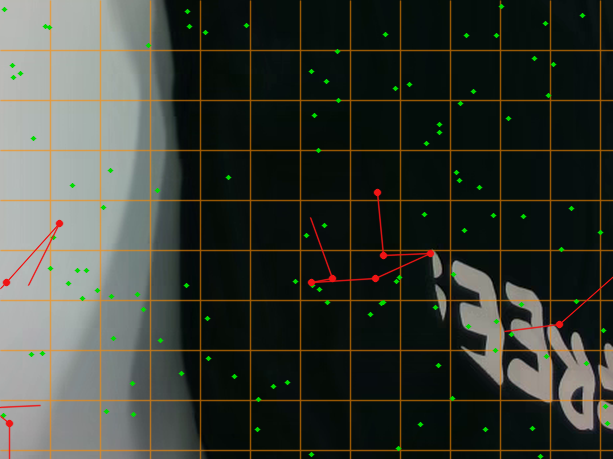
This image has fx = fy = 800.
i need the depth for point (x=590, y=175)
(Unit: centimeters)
about 50.1 cm

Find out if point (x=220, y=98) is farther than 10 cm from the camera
yes

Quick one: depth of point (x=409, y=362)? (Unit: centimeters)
about 31.2 cm

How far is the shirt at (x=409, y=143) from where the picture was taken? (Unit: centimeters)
about 36.6 cm

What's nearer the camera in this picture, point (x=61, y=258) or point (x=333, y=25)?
point (x=61, y=258)

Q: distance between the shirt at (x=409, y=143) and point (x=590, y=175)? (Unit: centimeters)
about 18.4 cm

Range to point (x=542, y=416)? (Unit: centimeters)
about 37.4 cm

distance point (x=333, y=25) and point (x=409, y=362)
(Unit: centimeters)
about 14.3 cm

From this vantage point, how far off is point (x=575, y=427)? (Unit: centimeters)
about 39.4 cm

